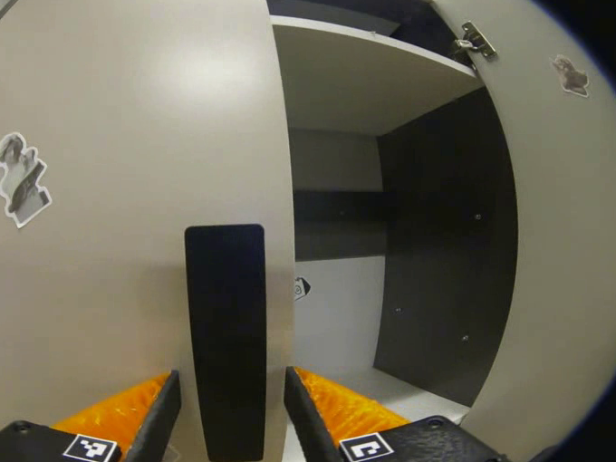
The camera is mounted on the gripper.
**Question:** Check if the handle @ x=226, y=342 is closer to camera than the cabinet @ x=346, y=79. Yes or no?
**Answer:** Yes.

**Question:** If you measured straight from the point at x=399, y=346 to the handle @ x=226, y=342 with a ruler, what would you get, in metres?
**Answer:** Roughly 0.393 metres.

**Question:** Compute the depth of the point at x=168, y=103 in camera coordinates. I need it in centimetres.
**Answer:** Roughly 13.3 centimetres.

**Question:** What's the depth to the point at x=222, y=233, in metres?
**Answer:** Roughly 0.121 metres.

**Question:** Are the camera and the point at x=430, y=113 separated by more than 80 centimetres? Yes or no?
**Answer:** No.

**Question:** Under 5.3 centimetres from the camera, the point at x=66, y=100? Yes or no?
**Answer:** No.

